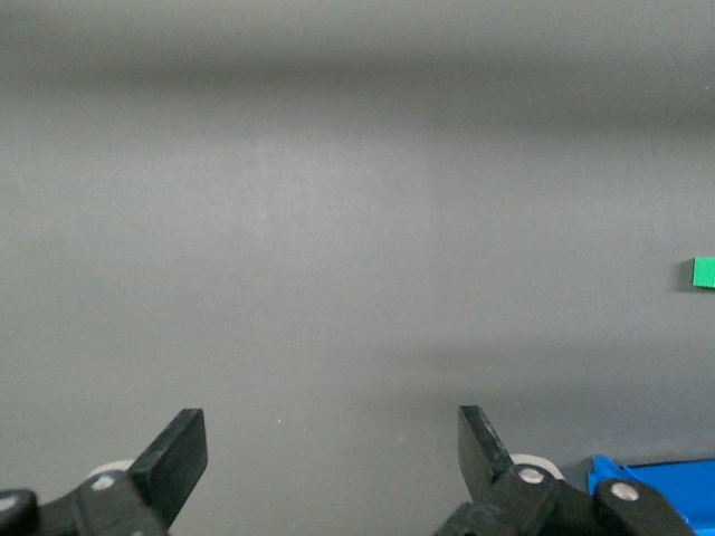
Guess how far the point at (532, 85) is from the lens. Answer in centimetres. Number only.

53.4

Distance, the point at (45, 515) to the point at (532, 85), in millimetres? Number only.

595

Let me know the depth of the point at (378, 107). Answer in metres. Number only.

0.540

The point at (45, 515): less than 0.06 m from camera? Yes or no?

No.

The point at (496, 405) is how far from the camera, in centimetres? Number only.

55.3

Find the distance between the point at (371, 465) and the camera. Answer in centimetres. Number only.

56.0

